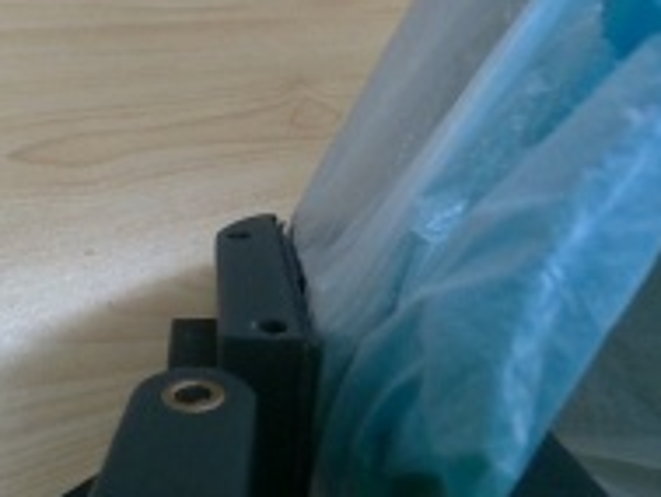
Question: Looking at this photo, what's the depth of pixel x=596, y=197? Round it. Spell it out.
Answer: seven centimetres

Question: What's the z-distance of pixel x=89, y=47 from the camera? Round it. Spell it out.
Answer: twenty-seven centimetres

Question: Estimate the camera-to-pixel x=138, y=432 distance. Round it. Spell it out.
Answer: seven centimetres

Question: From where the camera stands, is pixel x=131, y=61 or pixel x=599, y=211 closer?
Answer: pixel x=599, y=211

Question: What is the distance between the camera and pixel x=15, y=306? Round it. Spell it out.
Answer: twenty-one centimetres

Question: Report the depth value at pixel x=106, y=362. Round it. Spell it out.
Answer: twenty-one centimetres

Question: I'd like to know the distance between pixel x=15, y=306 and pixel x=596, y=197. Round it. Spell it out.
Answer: eighteen centimetres

